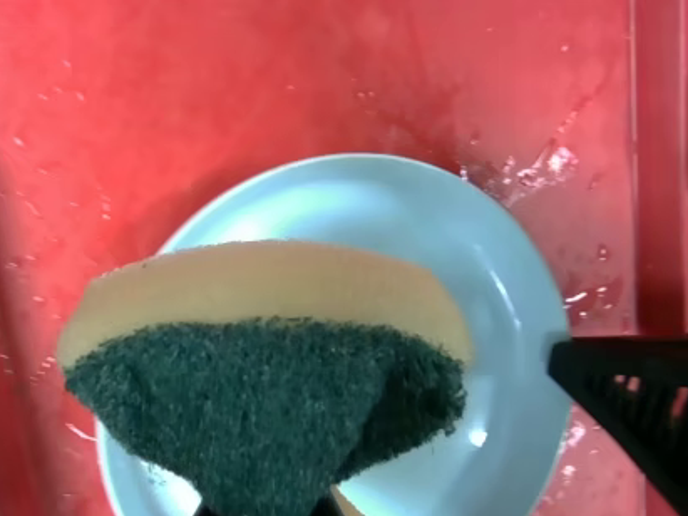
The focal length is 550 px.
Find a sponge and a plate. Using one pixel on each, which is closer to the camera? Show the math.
Sponge: at (255, 369), depth ≈ 6.7 cm
Plate: at (447, 500), depth ≈ 23.6 cm
Comparison: 6.7 < 23.6
Closer: sponge
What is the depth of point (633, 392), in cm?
20.0
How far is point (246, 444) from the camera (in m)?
0.068
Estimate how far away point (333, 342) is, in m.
0.067
